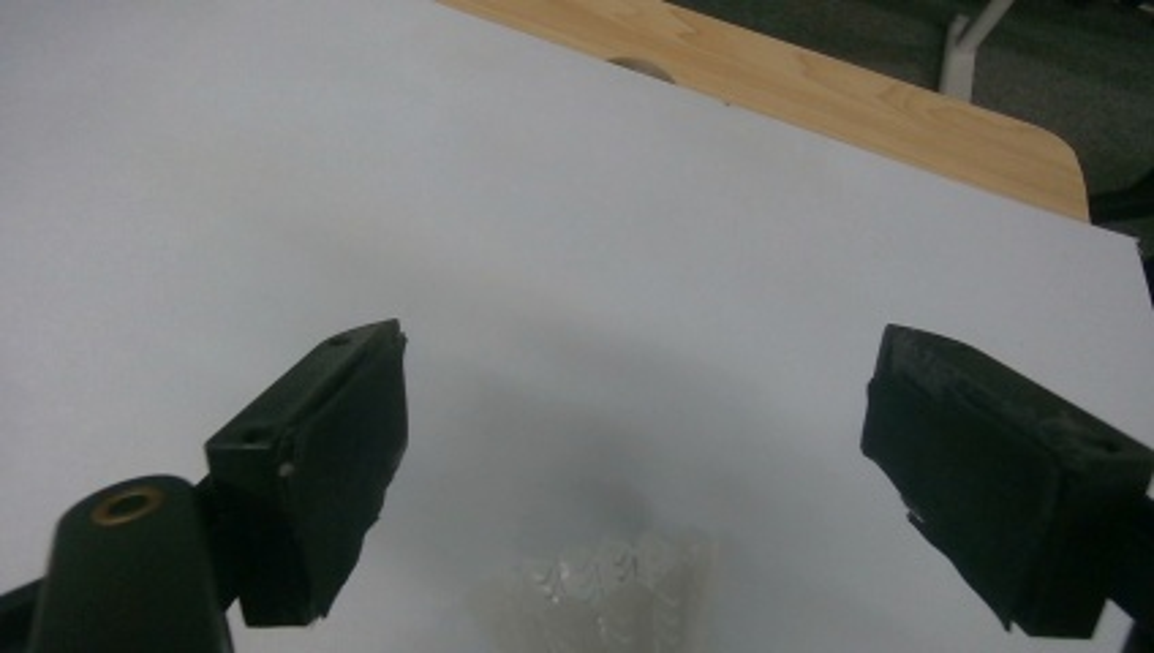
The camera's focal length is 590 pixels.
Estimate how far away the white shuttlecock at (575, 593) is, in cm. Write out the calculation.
Real span ≈ 7.0 cm
Endpoints: (474, 593), (706, 593)
Span in pixels = 706 − 474 = 232 px
Depth = focal length × real span ÷ span in pixels = 590 × 7.0 ÷ 232 = 17.8 cm
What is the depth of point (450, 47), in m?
0.284
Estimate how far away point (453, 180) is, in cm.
24.4
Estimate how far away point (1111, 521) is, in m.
0.060
